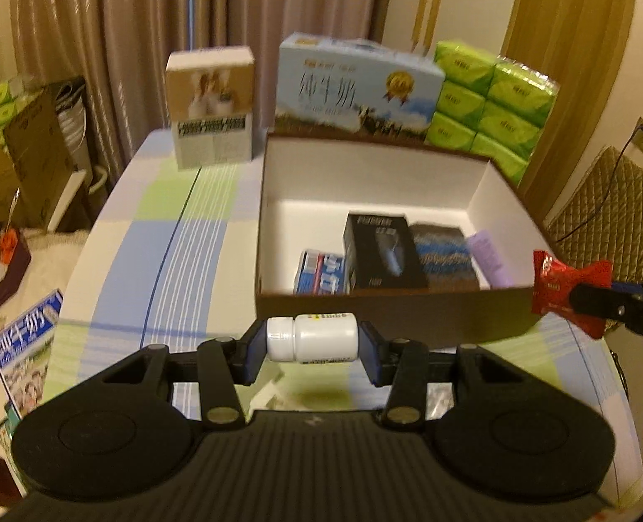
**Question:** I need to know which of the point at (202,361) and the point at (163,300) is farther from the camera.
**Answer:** The point at (163,300)

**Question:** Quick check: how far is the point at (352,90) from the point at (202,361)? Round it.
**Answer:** 48 centimetres

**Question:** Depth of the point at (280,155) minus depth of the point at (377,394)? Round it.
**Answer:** 10 centimetres

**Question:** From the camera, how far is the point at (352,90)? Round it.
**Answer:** 45 centimetres

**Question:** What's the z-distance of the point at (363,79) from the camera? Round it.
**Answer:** 43 centimetres

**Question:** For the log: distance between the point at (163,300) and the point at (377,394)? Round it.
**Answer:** 25 centimetres

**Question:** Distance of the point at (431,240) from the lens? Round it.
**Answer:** 40 centimetres

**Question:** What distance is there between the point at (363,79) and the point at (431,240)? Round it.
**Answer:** 28 centimetres

